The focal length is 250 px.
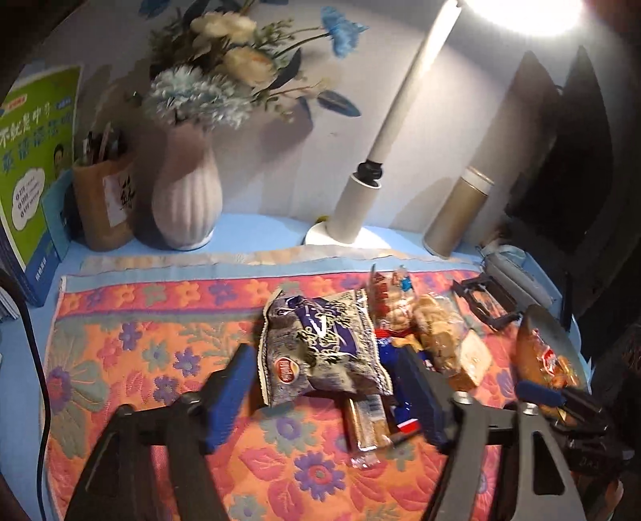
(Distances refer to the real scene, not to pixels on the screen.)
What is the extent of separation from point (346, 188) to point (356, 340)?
216 millimetres

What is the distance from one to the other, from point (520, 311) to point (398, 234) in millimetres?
293

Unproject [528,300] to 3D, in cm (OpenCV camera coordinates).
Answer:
(48.3, 3.9, 42.8)

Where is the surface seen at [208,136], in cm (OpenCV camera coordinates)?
(-11.7, -15.1, 20.1)

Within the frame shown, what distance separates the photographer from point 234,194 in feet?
1.13

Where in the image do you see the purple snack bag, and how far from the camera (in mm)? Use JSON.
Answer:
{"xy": [321, 341], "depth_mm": 192}

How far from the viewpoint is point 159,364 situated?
6.83 inches

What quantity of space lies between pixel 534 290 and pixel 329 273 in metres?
0.50

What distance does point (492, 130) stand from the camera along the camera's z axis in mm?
343

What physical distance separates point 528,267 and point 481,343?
582 millimetres

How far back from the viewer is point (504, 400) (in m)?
0.26

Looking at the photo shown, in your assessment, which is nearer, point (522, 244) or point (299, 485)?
point (299, 485)

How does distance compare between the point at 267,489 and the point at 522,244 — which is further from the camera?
the point at 522,244

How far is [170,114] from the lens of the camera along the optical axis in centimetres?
14.6

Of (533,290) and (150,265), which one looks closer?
(150,265)

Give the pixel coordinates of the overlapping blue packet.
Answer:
[395,353]

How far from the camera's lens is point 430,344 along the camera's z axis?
22.5 cm

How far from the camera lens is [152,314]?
198 millimetres

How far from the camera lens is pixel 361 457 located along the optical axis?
17.5cm
